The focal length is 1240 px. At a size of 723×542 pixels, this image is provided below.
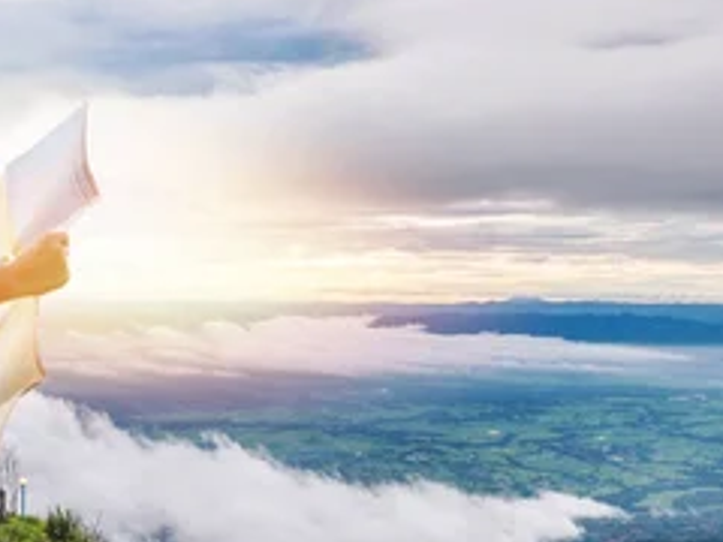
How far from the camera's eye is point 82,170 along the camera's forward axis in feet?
10.0

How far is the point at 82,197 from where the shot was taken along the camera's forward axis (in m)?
3.05

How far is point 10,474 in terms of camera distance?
2764cm

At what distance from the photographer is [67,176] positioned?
10.1 ft

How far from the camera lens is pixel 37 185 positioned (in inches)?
122
